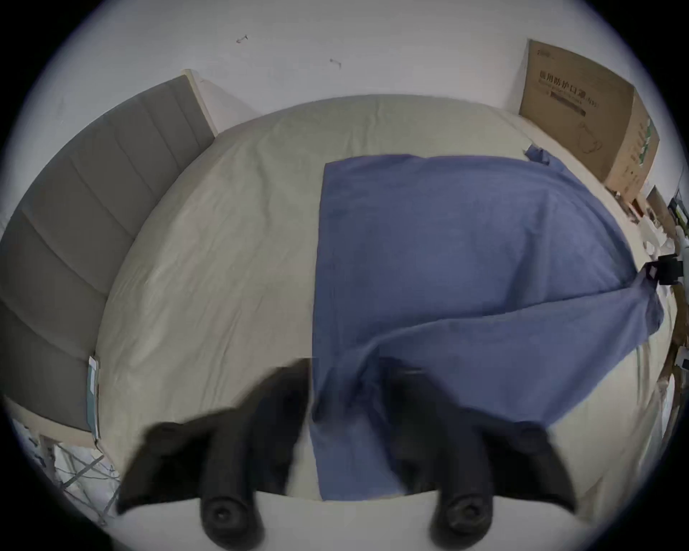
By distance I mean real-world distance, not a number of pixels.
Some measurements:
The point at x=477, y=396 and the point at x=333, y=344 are 12.9 centimetres apart.
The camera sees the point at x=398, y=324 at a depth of 16.3 centimetres.
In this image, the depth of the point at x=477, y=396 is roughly 12.4 centimetres.
